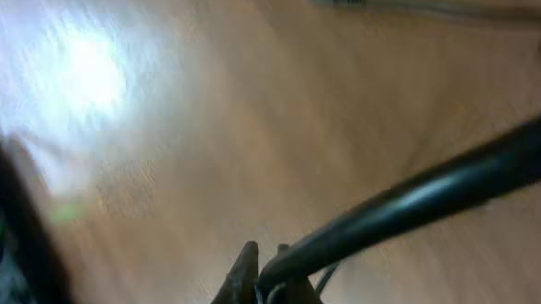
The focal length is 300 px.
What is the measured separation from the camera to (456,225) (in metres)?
0.211

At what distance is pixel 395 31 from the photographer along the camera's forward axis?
21.4cm

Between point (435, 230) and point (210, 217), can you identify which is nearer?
point (435, 230)

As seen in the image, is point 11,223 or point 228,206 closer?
point 228,206

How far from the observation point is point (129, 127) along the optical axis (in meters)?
0.274

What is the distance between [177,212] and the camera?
0.871ft

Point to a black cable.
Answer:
[420,199]

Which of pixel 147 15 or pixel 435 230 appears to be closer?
pixel 435 230

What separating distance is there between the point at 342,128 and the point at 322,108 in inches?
0.82

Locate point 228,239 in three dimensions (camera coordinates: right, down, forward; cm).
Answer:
(-3.6, 7.4, 25.5)

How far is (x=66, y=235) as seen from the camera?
299 millimetres

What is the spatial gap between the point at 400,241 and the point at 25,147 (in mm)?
370

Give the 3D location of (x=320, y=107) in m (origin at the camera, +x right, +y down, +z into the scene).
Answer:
(0.038, -0.034, 0.230)

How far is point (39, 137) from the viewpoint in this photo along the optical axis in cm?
30.2

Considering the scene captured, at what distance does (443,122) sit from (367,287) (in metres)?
0.134

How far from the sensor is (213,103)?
252 millimetres

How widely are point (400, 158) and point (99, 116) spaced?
0.269m

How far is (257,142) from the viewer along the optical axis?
0.244 meters
